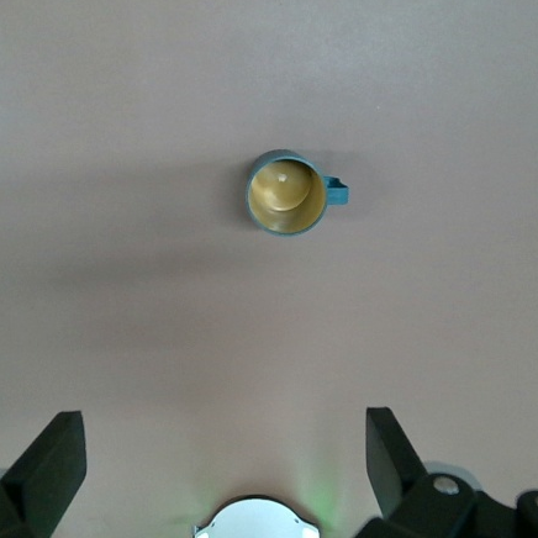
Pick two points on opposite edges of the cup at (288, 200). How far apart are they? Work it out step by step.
Actual size ≈ 9.4 cm
Opposite edges: (269, 232), (311, 164)
Apparent size = √((311 - 269)² + (232 - 164)²) = 80 px
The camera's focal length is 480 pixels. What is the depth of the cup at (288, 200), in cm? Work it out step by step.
Depth = focal length × actual size / apparent size = 480 × 9.4 / 80 = 56.4 cm
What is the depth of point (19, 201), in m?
0.581
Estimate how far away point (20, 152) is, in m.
0.564
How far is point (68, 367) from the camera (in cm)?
64.8
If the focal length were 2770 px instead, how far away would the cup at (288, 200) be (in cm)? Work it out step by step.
Depth = focal length × actual size / apparent size = 2770 × 9.4 / 80 = 325.5 cm
